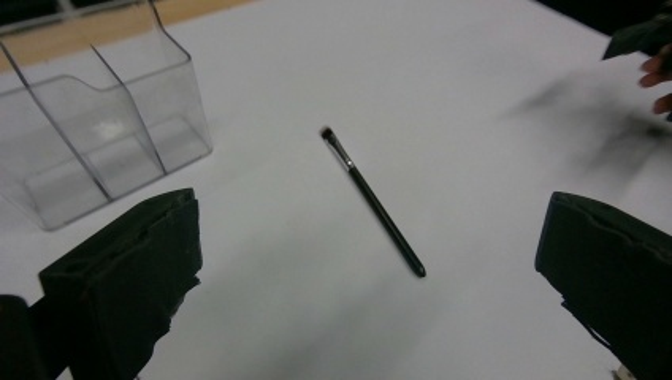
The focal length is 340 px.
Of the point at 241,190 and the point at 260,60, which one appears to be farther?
the point at 260,60

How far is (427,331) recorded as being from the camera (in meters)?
0.219

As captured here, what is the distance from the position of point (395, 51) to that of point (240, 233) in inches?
11.28

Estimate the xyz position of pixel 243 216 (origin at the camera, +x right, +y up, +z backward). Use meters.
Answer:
(-0.067, -0.020, -0.252)

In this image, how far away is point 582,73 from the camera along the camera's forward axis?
41.9 cm

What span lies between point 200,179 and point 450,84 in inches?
10.96

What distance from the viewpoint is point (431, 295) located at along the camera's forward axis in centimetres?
23.4

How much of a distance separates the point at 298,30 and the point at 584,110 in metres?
0.335

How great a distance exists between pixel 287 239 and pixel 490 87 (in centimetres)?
29.0

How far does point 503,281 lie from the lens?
246 mm

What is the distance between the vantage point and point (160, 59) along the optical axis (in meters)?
0.250

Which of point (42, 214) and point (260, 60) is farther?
point (260, 60)

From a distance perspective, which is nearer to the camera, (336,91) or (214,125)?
(214,125)

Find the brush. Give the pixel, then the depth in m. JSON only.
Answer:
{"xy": [373, 203], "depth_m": 0.269}

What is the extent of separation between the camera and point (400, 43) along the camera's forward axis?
414mm

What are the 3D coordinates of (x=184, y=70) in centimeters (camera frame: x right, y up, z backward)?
(-9.5, 7.6, -21.6)

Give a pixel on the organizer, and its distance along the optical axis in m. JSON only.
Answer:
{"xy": [94, 125], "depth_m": 0.199}

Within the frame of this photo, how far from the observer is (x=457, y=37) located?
17.24 inches

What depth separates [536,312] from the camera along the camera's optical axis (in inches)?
9.28
